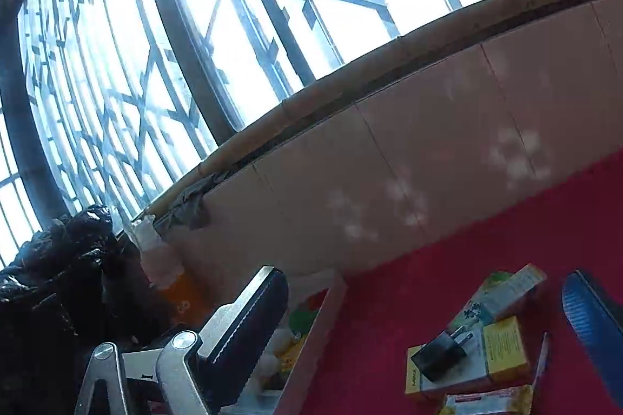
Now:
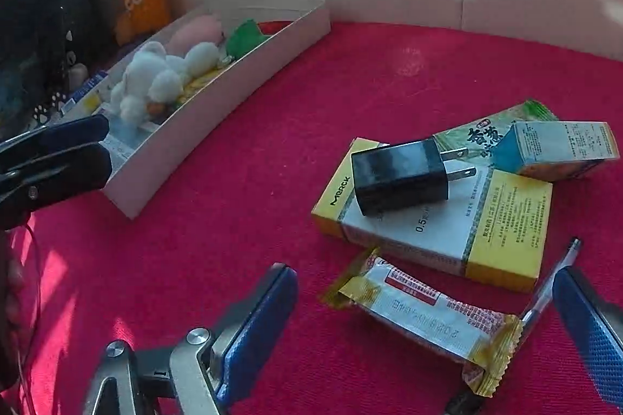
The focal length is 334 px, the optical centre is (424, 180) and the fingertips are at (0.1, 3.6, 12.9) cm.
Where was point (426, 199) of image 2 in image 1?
[457, 358]
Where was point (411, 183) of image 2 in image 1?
[446, 356]
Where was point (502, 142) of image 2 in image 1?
[480, 311]
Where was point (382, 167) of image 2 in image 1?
[428, 356]
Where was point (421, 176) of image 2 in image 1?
[448, 350]
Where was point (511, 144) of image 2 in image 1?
[485, 310]
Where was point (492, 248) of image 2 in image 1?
[498, 362]
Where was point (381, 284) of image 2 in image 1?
[454, 404]
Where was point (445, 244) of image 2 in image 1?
[476, 373]
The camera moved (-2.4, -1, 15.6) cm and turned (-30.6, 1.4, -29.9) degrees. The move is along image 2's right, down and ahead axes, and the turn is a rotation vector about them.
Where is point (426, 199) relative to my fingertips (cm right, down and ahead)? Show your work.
Match in image 1: (457, 358)
Lens distortion: too large to triangulate
Depth: about 16.0 cm
Right of the camera = (x - centre x) * depth / focal length = (426 - 424) * 16.0 / 334 = 0.1 cm
Down from the camera = (y - centre y) * depth / focal length = (199 - 180) * 16.0 / 334 = 0.9 cm
From the fingertips = (right, down, depth) - fingertips = (0.1, 0.9, 16.0) - (0.1, 3.6, 12.9) = (0.0, -2.7, 3.1) cm
Would the fingertips close on that exact spot? no
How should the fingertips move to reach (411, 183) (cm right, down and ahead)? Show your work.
Match in image 1: (446, 356)
Lens distortion: too large to triangulate
Depth: about 14.9 cm
Right of the camera = (x - centre x) * depth / focal length = (411 - 424) * 14.9 / 334 = -0.6 cm
Down from the camera = (y - centre y) * depth / focal length = (183 - 180) * 14.9 / 334 = 0.1 cm
From the fingertips = (right, down, depth) - fingertips = (-0.6, 0.1, 14.9) - (0.1, 3.6, 12.9) = (-0.7, -3.5, 2.0) cm
Would the fingertips close on that exact spot? no
